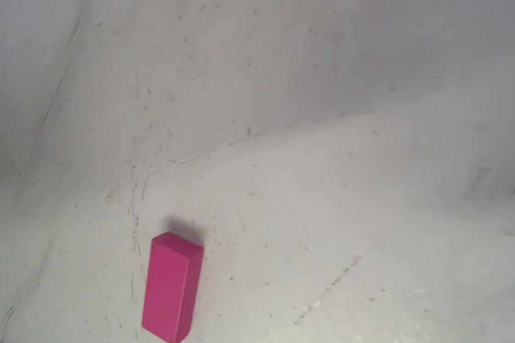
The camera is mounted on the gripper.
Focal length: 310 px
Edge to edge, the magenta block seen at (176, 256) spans 31 mm.
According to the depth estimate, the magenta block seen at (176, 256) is 181 mm from the camera.
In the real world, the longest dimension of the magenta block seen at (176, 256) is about 62 mm.
